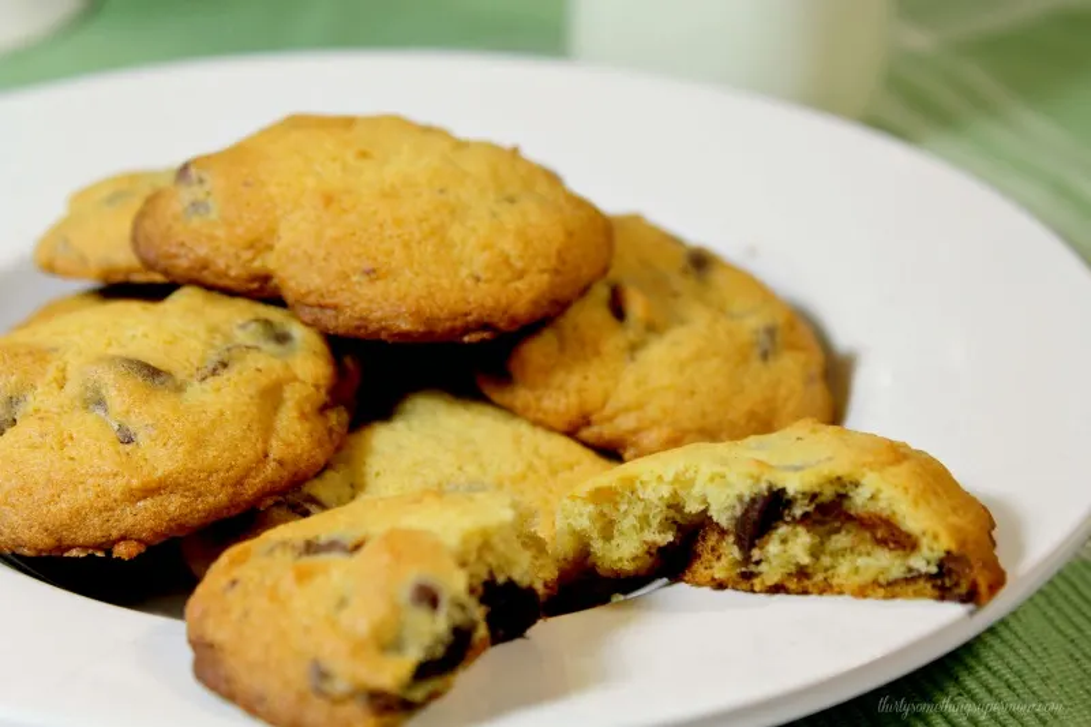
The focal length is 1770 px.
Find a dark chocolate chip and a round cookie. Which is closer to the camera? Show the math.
Dark chocolate chip: pixel (757, 520), depth ≈ 23.1 cm
Round cookie: pixel (379, 231), depth ≈ 26.5 cm
Comparison: 23.1 < 26.5
Closer to the camera: dark chocolate chip
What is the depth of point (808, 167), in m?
0.346
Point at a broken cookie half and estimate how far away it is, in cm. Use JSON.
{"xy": [786, 518], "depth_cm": 23.2}
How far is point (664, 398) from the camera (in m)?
0.279
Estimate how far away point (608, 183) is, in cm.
35.9
